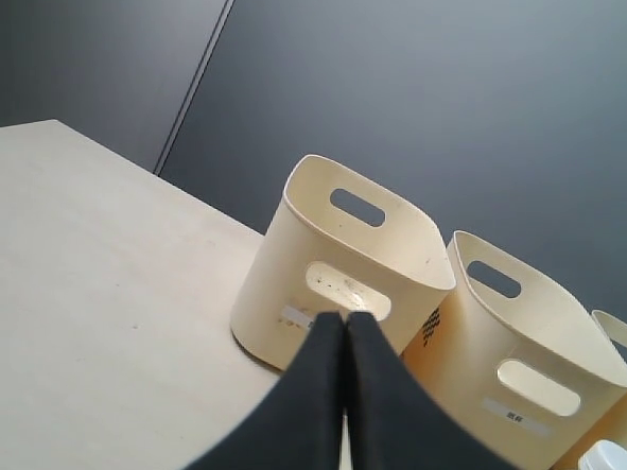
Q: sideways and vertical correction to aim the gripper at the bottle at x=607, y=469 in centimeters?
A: 15.1 right and 16.9 down
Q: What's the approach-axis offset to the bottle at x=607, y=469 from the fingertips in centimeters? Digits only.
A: 12.8
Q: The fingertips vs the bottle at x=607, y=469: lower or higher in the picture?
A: higher
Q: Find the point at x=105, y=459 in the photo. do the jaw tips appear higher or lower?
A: higher
